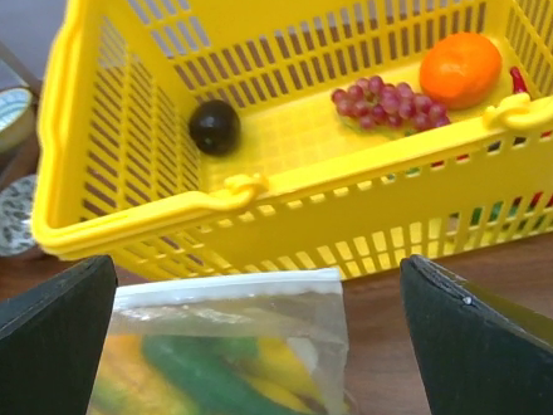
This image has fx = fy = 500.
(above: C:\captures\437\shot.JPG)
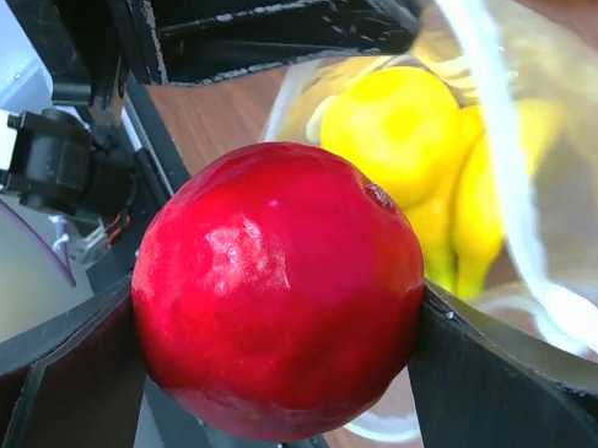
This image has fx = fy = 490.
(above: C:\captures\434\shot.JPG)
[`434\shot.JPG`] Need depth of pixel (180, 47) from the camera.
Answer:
14.2 centimetres
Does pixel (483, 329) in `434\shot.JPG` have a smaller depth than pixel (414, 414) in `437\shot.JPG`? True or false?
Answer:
True
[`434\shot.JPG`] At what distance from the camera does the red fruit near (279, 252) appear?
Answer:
9.5 centimetres
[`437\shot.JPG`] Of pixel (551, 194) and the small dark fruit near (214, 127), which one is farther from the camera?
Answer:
The small dark fruit near (214, 127)
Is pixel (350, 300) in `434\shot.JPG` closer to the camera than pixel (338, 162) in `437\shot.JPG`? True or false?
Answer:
True
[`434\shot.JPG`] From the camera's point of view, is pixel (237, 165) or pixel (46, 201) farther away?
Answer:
Pixel (46, 201)
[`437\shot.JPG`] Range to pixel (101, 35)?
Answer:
45.9 centimetres
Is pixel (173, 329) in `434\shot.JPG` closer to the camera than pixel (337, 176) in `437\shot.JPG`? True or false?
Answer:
True
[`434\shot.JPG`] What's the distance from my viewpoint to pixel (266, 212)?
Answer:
9.8 centimetres
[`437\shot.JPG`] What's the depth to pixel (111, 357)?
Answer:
32.9 centimetres
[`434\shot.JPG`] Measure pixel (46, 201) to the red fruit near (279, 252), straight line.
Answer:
38.2 centimetres
